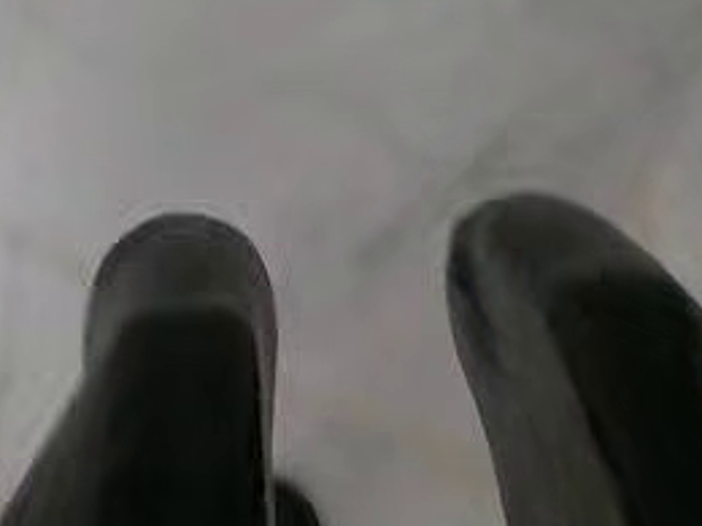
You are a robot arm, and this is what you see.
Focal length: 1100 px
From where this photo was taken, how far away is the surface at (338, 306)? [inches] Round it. ~26 in.
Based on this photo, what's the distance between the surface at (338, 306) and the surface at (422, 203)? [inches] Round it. ~3 in.
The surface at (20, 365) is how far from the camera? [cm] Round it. ~65 cm.
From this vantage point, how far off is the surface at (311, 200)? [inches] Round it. ~26 in.
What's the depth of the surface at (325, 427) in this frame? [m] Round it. ~0.65 m.
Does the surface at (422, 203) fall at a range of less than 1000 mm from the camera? Yes.
